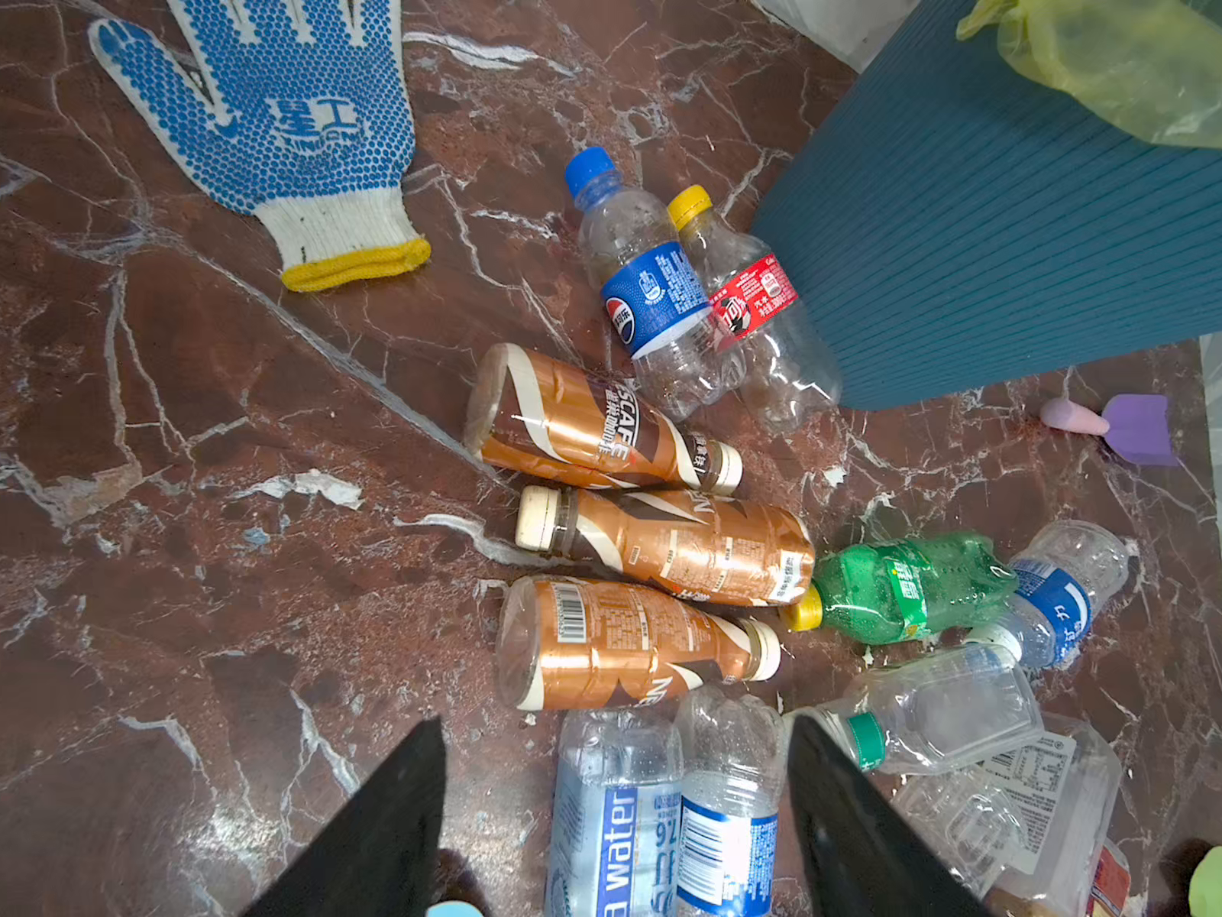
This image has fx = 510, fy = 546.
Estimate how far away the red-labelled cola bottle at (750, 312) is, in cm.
31.0
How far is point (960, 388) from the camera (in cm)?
35.1
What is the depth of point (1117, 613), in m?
0.492
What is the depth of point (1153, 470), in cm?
55.9
